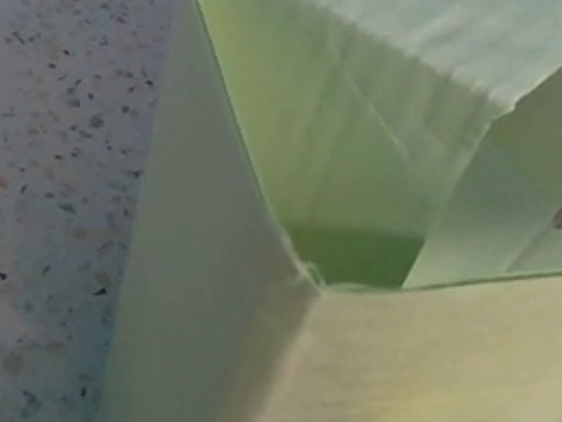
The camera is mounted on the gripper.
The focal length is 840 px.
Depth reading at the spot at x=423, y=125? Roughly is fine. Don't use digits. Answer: eighty-six millimetres
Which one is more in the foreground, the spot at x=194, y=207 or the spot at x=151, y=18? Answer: the spot at x=194, y=207
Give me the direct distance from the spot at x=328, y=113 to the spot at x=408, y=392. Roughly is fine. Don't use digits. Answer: thirty-one millimetres
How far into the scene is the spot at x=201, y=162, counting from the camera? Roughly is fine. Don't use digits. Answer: ninety-two millimetres
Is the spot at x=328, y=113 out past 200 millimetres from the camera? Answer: no
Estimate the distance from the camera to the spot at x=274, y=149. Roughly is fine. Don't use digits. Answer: ninety-six millimetres
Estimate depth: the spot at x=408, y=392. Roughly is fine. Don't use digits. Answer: ninety-four millimetres
